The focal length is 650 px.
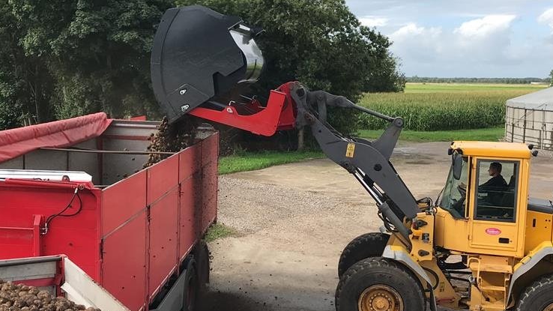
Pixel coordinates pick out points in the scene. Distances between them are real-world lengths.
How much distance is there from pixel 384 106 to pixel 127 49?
25.6 metres

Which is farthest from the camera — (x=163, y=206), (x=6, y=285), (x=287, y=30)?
(x=287, y=30)

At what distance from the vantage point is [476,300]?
8.18 m

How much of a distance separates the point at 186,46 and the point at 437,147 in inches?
1030

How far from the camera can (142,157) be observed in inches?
432

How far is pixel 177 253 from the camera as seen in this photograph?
8.13 meters

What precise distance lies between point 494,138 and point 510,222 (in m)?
30.3

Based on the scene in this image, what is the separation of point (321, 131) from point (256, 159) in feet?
55.5

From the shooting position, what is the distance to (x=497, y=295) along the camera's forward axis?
8.18 metres

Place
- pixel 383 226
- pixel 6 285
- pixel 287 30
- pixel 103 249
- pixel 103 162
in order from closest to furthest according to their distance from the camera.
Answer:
pixel 6 285 → pixel 103 249 → pixel 383 226 → pixel 103 162 → pixel 287 30

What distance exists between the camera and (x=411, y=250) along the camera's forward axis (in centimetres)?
840

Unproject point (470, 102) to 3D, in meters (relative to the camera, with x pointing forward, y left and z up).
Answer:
(46.79, -13.84, 3.80)

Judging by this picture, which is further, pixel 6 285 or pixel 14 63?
pixel 14 63

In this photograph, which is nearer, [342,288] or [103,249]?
[103,249]

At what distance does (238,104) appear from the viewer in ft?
26.9

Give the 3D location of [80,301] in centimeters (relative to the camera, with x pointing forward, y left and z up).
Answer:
(449, 137, -102)

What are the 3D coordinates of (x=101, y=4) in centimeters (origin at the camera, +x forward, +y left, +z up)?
(2276, 615, 529)

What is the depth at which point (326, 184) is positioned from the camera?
20464 millimetres

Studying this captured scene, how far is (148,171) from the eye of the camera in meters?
6.53

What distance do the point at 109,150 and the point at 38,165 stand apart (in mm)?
2747

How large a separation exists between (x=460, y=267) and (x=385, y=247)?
1.03 meters

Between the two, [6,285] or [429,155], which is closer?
[6,285]

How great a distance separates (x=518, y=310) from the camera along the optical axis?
25.7 feet
